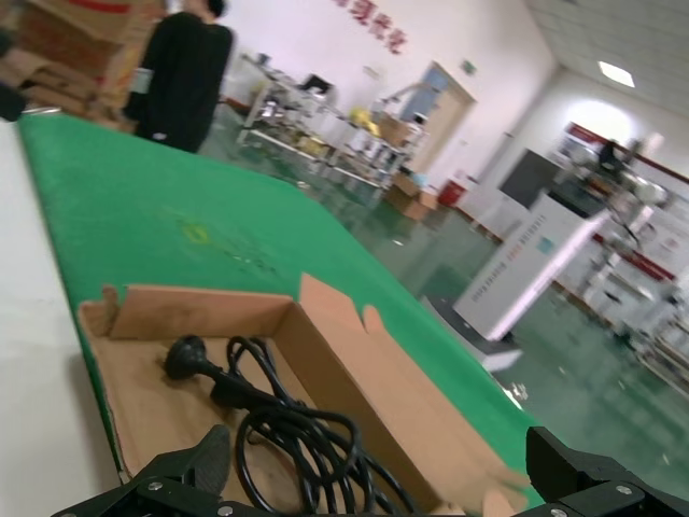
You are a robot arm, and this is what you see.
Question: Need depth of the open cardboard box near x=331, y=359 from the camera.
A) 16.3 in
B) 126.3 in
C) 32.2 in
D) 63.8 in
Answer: A)

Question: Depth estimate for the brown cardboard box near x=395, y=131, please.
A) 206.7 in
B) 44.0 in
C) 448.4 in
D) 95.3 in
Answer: A)

